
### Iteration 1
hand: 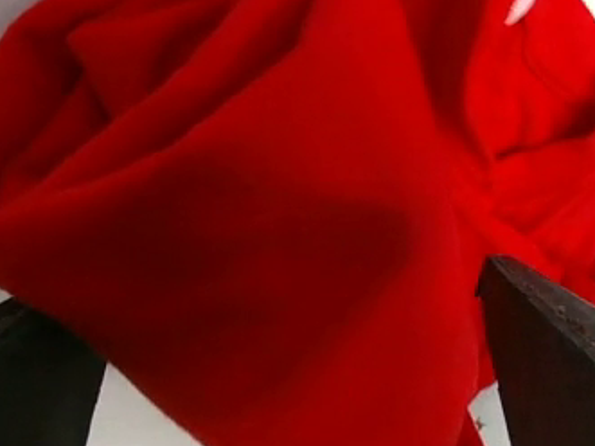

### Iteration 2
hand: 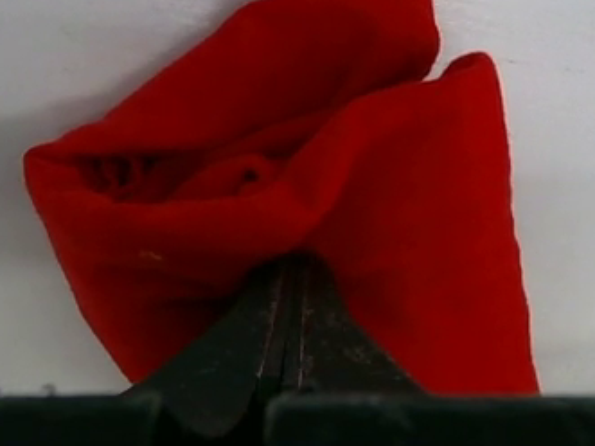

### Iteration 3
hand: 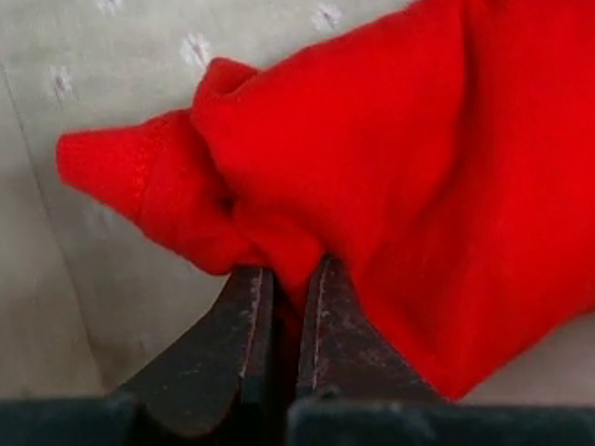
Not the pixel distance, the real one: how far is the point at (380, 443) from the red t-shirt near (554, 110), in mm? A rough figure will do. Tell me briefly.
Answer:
About 119 millimetres, straight-line.
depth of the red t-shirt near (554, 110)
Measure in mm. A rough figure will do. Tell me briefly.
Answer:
About 138 millimetres.
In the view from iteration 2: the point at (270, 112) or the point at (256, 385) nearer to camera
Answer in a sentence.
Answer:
The point at (256, 385) is closer.
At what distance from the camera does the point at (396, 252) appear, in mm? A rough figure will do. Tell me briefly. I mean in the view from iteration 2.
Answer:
About 153 millimetres from the camera.
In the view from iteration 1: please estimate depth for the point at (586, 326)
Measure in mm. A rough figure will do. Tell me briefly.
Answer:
Roughly 100 millimetres from the viewpoint.
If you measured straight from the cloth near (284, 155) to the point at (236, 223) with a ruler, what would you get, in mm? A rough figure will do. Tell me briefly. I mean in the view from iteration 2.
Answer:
~26 millimetres
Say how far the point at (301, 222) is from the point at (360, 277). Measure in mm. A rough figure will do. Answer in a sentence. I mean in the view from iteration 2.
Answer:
My estimate is 26 millimetres.
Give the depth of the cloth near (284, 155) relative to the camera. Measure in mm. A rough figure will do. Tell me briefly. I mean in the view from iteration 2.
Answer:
Around 147 millimetres.
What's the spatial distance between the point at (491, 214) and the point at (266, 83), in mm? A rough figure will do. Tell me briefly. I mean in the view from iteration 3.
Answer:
50 millimetres
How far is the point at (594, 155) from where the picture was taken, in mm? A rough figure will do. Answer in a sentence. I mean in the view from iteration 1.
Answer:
I'd estimate 234 millimetres.
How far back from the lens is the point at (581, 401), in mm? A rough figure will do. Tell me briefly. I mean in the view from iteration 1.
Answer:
Depth: 96 millimetres.
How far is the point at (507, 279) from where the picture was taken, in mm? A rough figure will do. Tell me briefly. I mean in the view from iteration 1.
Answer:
Around 133 millimetres.
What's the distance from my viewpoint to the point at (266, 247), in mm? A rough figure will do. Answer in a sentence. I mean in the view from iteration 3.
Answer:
It's 127 millimetres away.
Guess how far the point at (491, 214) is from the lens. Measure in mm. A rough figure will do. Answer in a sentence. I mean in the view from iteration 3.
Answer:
The point at (491, 214) sits about 136 millimetres away.
